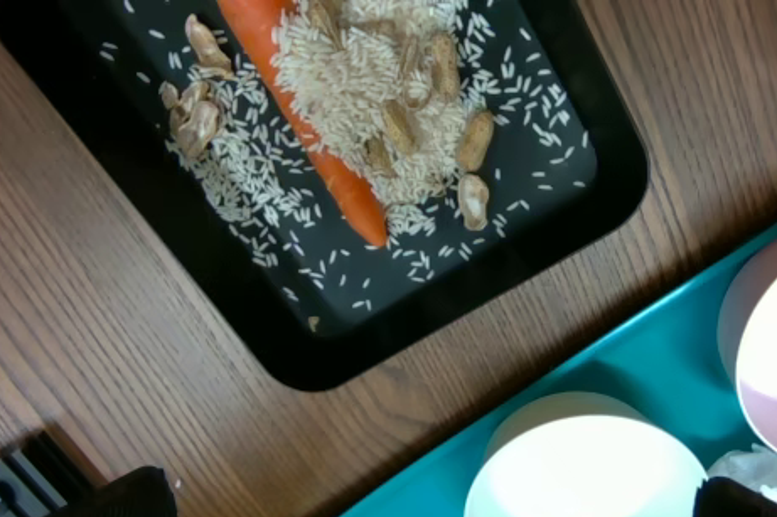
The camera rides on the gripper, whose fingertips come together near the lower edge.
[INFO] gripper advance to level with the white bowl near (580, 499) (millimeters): 158
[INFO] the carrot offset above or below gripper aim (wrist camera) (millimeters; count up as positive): 76
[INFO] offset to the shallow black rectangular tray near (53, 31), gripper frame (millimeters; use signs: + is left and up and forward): 164, 75, 189
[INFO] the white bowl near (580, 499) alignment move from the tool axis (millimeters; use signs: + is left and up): -83, -162
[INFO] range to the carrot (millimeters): 208
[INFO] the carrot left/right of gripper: left
